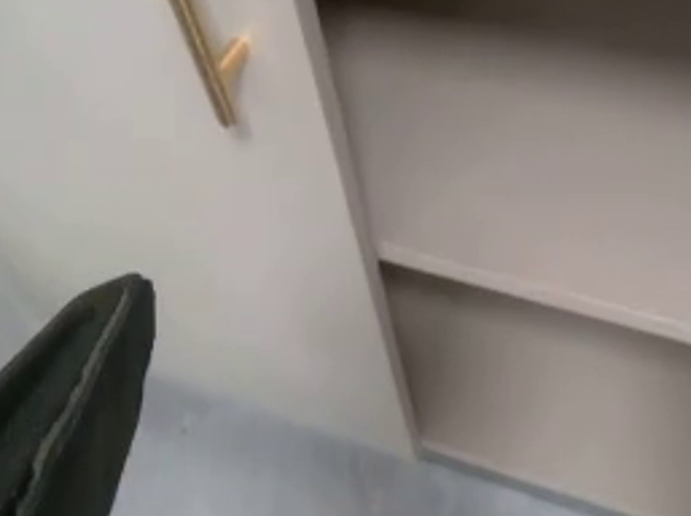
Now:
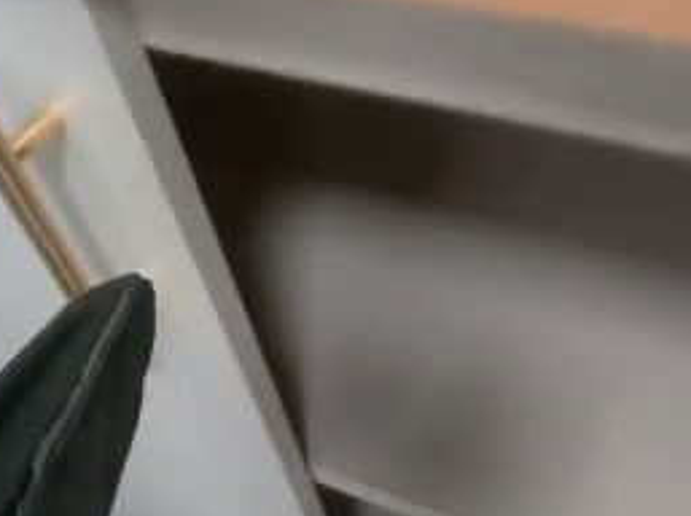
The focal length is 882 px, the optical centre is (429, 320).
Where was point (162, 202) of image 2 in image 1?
out of view
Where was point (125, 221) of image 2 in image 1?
out of view
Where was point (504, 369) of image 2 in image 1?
[543, 157]
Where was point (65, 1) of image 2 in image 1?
out of view
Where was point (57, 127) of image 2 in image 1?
out of view
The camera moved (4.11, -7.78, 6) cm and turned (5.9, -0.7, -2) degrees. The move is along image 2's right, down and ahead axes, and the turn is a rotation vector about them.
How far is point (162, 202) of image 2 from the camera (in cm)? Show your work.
In image 1: out of view, so can't triangulate
Depth by eye ≈ 32.3 cm
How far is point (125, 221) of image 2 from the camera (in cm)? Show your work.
In image 1: out of view, so can't triangulate
Depth by eye ≈ 34.3 cm
